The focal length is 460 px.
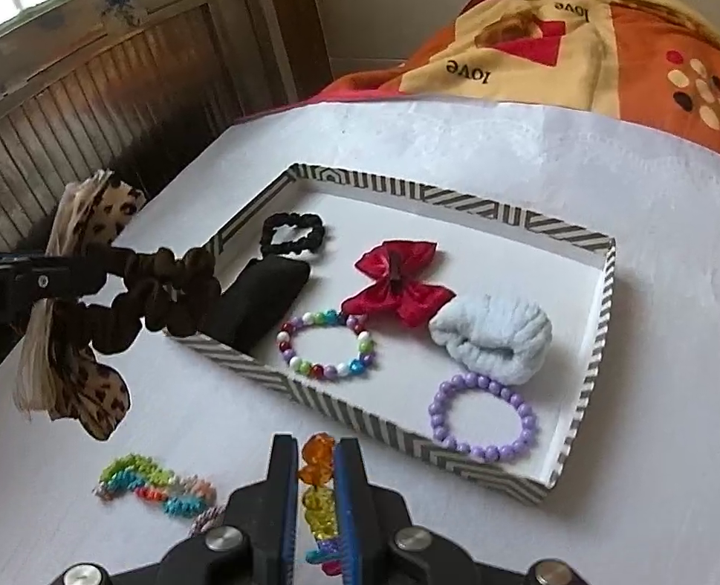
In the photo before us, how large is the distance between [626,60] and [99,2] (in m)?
0.687

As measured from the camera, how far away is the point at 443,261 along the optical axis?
391mm

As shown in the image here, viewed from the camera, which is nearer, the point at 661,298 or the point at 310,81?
the point at 661,298

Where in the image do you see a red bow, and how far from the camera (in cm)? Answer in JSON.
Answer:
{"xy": [394, 281], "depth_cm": 34.6}

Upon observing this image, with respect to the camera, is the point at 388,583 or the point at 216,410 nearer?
the point at 388,583

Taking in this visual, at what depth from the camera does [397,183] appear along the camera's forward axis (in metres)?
0.427

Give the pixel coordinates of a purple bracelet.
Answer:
(481, 416)

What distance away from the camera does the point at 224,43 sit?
0.675m

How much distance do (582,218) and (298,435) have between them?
0.313m

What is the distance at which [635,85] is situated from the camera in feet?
1.422

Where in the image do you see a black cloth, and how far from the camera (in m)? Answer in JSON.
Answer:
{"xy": [264, 299], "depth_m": 0.346}

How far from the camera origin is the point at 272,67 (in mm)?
795

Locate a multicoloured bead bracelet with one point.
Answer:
[317,493]

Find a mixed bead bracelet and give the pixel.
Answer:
(328, 345)

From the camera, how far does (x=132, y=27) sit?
0.505 meters

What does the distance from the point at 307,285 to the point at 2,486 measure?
0.330m

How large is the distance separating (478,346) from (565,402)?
7.3cm

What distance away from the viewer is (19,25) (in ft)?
1.178

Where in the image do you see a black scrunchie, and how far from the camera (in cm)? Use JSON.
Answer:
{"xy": [291, 233], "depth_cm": 44.3}

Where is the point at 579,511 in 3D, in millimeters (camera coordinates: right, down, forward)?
(139, 128, 232)

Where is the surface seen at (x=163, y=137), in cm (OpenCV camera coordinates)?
(-29.9, -24.8, 63.4)

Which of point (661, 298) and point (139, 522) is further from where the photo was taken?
point (661, 298)

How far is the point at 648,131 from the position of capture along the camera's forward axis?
391 millimetres
